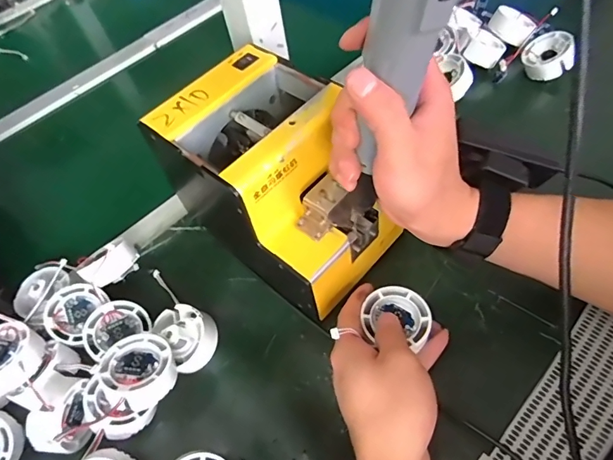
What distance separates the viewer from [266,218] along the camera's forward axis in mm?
327

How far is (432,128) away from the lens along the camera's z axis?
0.816 feet

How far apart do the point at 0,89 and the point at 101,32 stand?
0.788ft

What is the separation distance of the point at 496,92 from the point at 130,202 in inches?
37.78

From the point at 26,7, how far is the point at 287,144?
85.6cm

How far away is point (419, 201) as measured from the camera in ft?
0.84

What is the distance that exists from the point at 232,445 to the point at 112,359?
11.4cm

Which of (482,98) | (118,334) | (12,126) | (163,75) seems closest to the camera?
(118,334)

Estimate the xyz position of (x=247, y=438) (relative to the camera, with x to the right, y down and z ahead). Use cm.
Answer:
(-4.6, 16.3, 34.1)

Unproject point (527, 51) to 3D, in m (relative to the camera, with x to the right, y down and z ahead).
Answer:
(0.266, -0.215, 0.523)

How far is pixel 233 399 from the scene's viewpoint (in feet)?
1.19

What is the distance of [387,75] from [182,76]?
3.179ft

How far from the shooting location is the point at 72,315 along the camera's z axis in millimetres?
392

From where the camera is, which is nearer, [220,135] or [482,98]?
[220,135]

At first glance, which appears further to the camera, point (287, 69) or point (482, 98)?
point (482, 98)

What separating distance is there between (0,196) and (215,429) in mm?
1400

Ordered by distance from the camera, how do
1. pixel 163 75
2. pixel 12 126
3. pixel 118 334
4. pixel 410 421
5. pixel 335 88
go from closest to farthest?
pixel 410 421 < pixel 335 88 < pixel 118 334 < pixel 12 126 < pixel 163 75

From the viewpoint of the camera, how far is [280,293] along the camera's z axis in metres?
0.41

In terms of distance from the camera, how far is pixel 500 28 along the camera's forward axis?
0.55 metres

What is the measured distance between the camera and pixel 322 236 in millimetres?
340

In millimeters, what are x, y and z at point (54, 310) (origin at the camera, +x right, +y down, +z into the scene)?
(-225, 72, 389)

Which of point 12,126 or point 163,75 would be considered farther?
point 163,75

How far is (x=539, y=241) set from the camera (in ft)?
1.00
